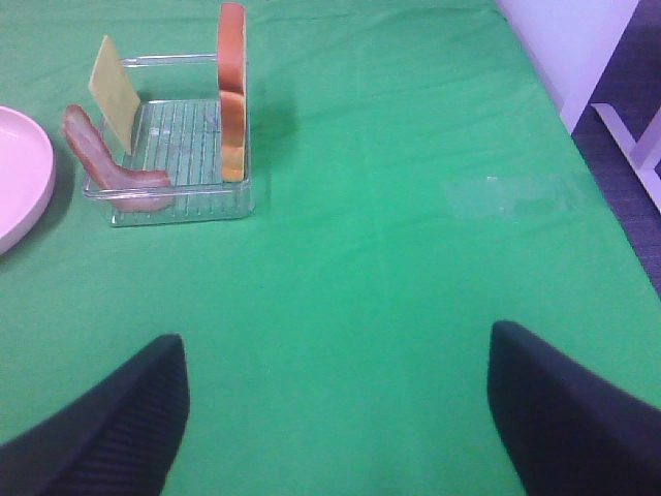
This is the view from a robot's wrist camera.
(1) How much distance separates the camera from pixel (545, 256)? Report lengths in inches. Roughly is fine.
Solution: 17 inches
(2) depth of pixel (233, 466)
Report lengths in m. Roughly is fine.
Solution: 0.33 metres
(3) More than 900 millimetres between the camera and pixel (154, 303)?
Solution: Nope
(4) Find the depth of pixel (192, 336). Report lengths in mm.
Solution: 383 millimetres
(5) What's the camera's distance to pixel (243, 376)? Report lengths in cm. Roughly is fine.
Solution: 36 centimetres
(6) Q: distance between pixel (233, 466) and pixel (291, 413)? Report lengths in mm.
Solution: 48 millimetres
